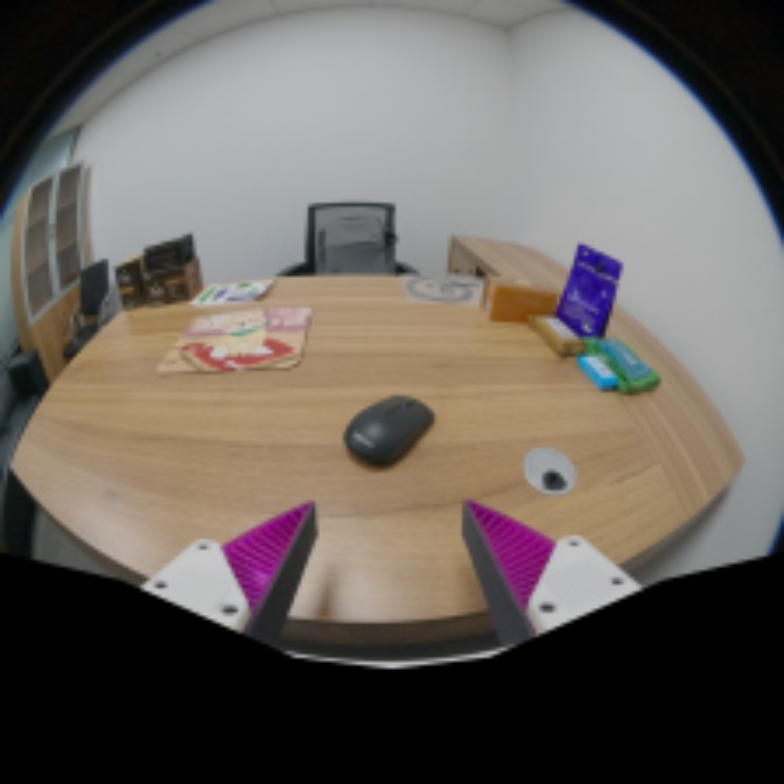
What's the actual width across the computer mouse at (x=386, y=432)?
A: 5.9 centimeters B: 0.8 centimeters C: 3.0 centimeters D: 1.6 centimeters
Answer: A
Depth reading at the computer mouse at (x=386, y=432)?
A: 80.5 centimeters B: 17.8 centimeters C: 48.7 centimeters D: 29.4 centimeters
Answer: D
